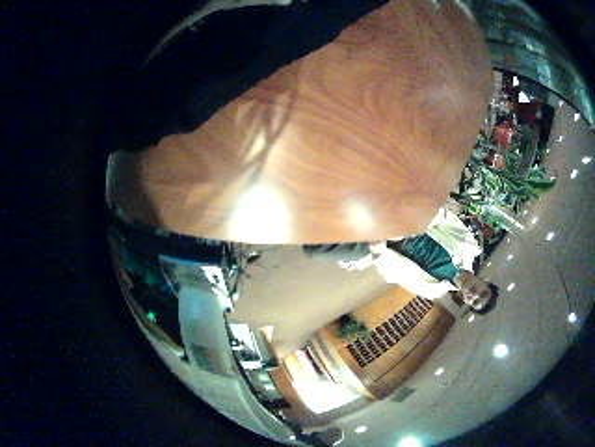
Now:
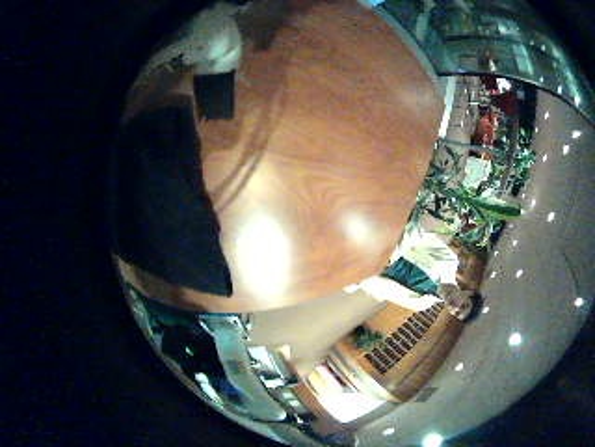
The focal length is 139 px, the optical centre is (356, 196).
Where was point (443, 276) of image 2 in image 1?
[465, 261]
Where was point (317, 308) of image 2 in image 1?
[309, 288]
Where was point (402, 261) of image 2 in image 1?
[425, 239]
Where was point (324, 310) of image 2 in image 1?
[316, 291]
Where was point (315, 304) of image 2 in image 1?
[308, 284]
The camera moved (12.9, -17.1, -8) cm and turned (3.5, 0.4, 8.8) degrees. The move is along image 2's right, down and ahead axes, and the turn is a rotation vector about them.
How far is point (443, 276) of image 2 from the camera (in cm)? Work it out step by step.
In image 1: (465, 261)
Lens distortion: too large to triangulate
Depth ≈ 65.2 cm
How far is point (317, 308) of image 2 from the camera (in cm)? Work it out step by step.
In image 1: (309, 288)
Lens distortion: too large to triangulate
Depth ≈ 162.1 cm
